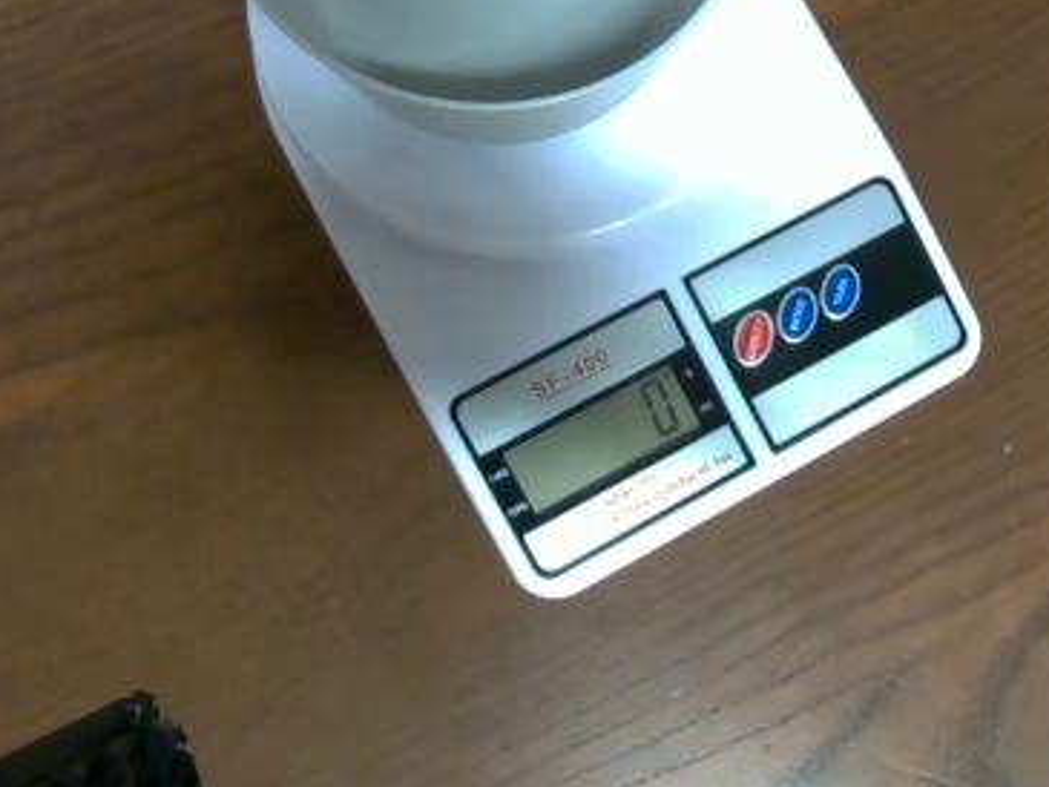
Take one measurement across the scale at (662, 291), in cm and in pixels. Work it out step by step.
Actual span ≈ 15.0 cm
Edge pixels: (375, 317), (840, 70)
Span in the image = √((840 − 375)² + (317 − 70)²) = 527 px
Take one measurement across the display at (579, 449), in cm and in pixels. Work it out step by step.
Actual span ≈ 5.1 cm
Edge pixels: (519, 480), (686, 397)
Span in the image = √((686 − 519)² + (480 − 397)²) = 186 px
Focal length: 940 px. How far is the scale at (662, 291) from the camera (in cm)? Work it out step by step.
Depth = focal length × actual span ÷ span in the image = 940 × 15.0 ÷ 527 = 26.8 cm
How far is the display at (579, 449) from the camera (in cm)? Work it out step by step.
Depth = focal length × actual span ÷ span in the image = 940 × 5.1 ÷ 186 = 25.8 cm
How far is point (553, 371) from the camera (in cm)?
25.4
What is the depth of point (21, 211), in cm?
26.9
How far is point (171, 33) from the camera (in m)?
0.278
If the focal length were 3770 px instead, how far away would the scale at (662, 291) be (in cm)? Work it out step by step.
Depth = focal length × actual span ÷ span in the image = 3770 × 15.0 ÷ 527 = 107.3 cm
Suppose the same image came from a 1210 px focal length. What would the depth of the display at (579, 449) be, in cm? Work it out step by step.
Depth = focal length × actual span ÷ span in the image = 1210 × 5.1 ÷ 186 = 33.2 cm
